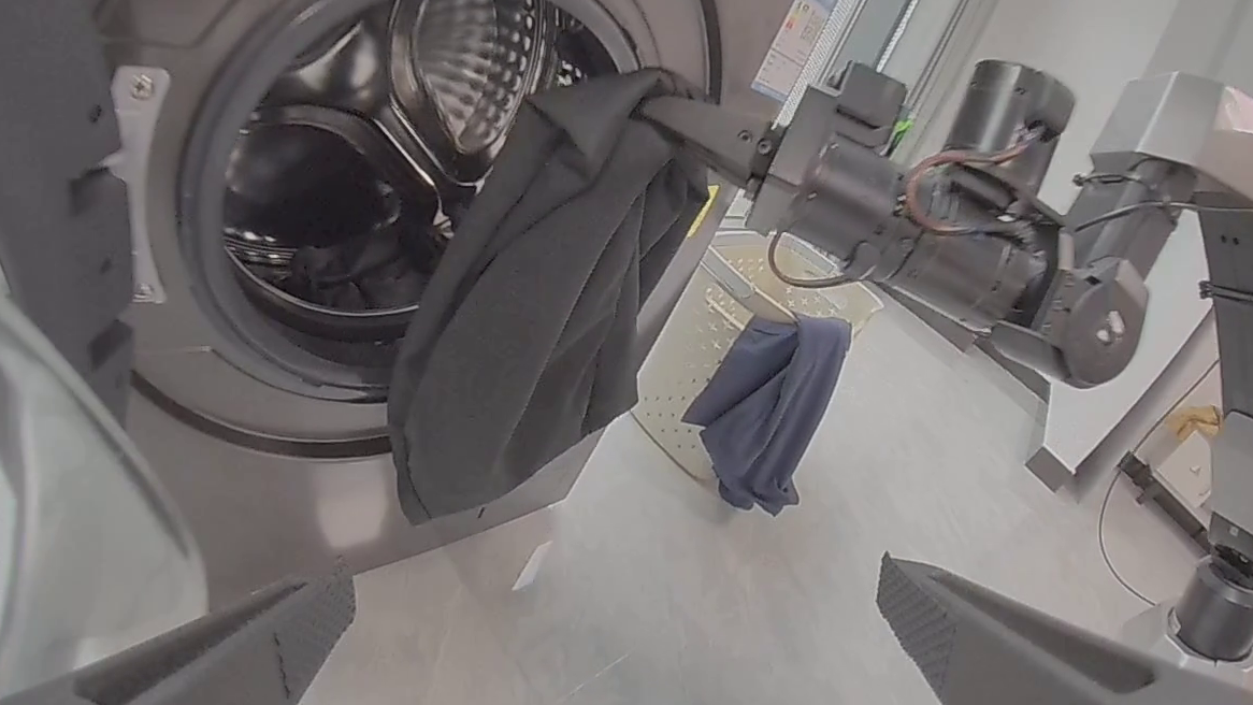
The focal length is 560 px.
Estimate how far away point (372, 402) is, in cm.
42.1
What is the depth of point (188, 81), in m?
0.208
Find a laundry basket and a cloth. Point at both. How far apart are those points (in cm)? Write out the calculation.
Laundry basket: pixel (730, 289), depth ≈ 81.8 cm
Cloth: pixel (766, 398), depth ≈ 76.1 cm
Gap across the image ≈ 15.9 cm
Depth gap = 81.8 - 76.1 = 5.7 cm
Total distance = sqrt(gap across the image^2 + depth gap^2) = sqrt(15.9^2 + 5.7^2) = 16.9 cm
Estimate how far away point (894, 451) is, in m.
1.266
